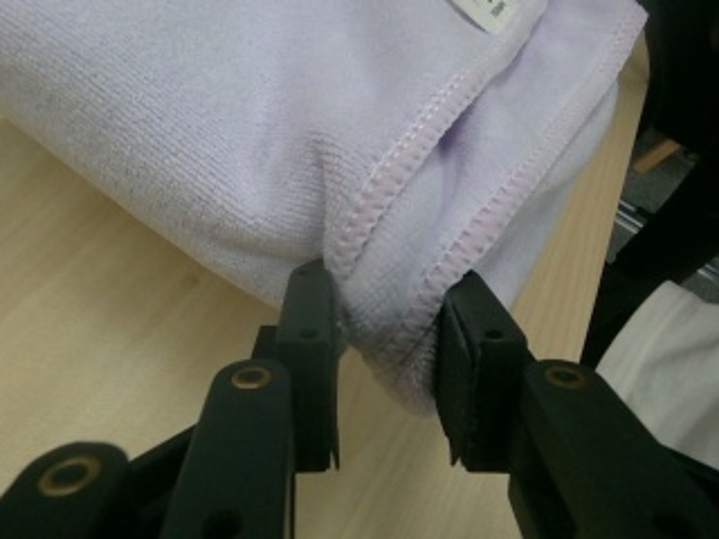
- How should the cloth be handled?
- Grip it firmly by a corner and lift slowly
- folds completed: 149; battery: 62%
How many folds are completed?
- 149 folds are completed.
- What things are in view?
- Cloth, white tag, gripper, wooden table, white fabric
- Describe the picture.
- A black two-fingered gripper pinches the corner of a pale lavender cloth with stitched edges on a light wooden table.
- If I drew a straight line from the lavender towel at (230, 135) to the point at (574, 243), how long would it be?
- 19.3 centimetres
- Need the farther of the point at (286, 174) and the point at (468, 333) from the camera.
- the point at (286, 174)
